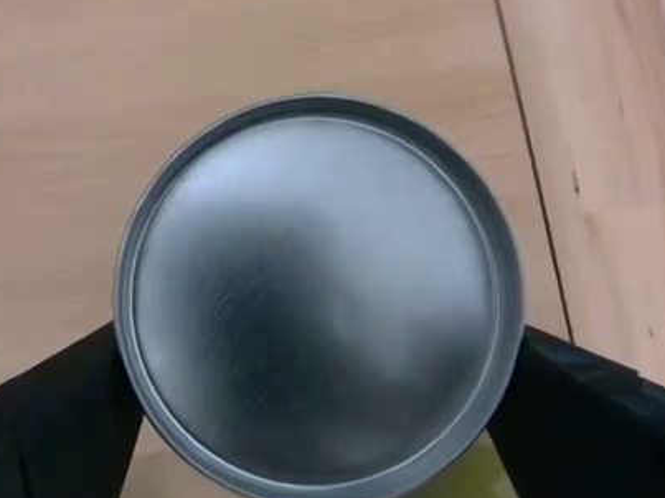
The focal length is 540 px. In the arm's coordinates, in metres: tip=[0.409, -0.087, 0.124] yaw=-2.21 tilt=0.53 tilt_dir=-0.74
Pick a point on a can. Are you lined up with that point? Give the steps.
Can: at (315, 300)
Spot straight below the gripper: (317, 327)
Offset right in the image ≈ -0.003 m
Offset up in the image ≈ 0.004 m
Image right, in the arm's axes = (cos(yaw), sin(yaw)) = (cos(-2.21), sin(-2.21)) = (-0.597, -0.803)
Image up, in the arm's axes = (-sin(yaw), cos(yaw)) = (0.803, -0.597)
Move = offset right * image right + offset up * image up = -0.003 * (-0.597, -0.803) + 0.004 * (0.803, -0.597) = (0.005, 0.000) m
New position = tip + move = (0.409, -0.087) + (0.005, 0.000) = (0.414, -0.087) m
Distance to move = sqrt(0.005^2 + 0.000^2) = 0.005 m
Lined up (within 0.02 m)? 0.005 < 0.02, so yes
